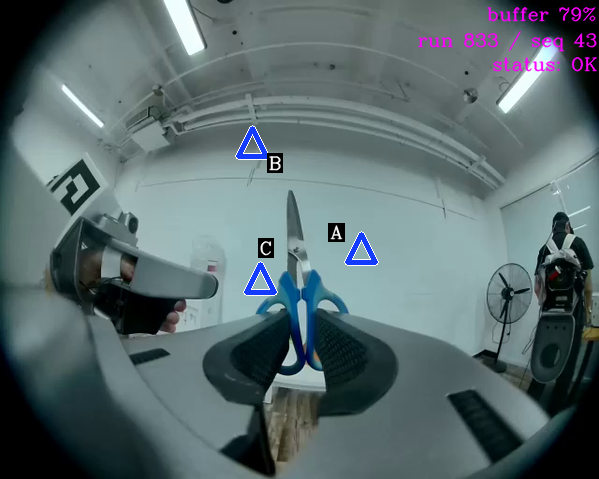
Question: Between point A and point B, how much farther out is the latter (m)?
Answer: 0.35 metres

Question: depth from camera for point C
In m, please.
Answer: 1.25 metres

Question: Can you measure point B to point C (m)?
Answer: 1.76 metres

